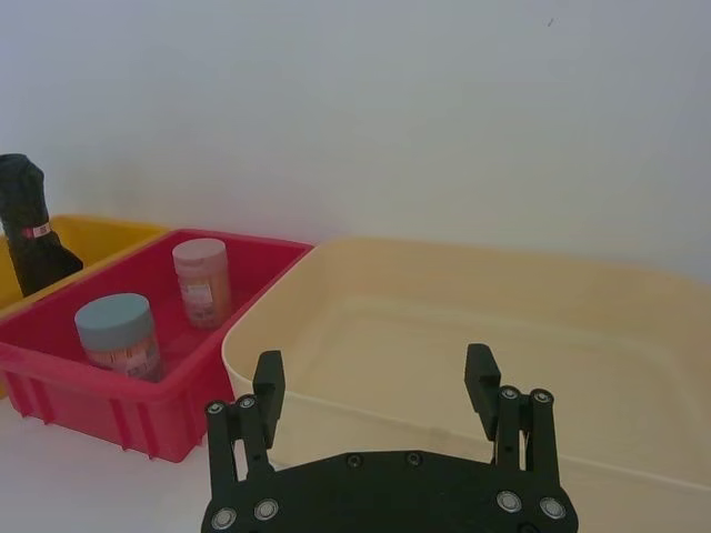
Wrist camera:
I'm wondering how far the surface at x=457, y=261 is from the surface at x=677, y=265. [cm] Return JSON.
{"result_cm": 19.8}
Has the surface at x=574, y=492 got more than 30 cm of space between it and the camera? Return JSON.
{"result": false}
Would the surface at x=31, y=331 be farther from the viewpoint than the surface at x=542, y=220? Return JSON.
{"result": false}
For this image, determine the depth of the surface at x=457, y=261. [cm] Return JSON.
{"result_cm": 45.2}
